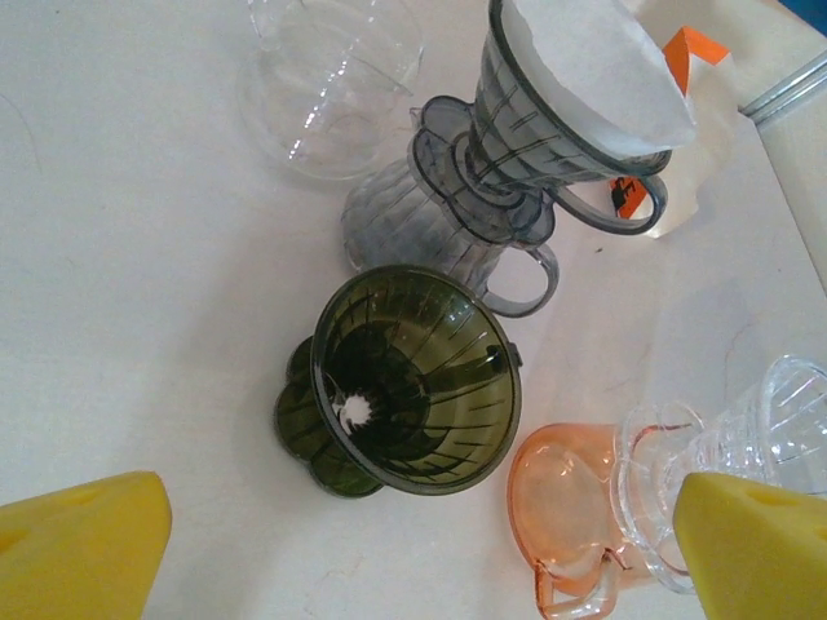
Does the width of the green dripper at 414,380 exceed 150mm? (Y/N) N
Please state how far the grey dripper at 523,114 has to travel left/right, up/down and forward/back, in directions relative to the camera, to get to the green dripper at 414,380. Measure in millimeters. 43mm to the left, 115mm down, 86mm forward
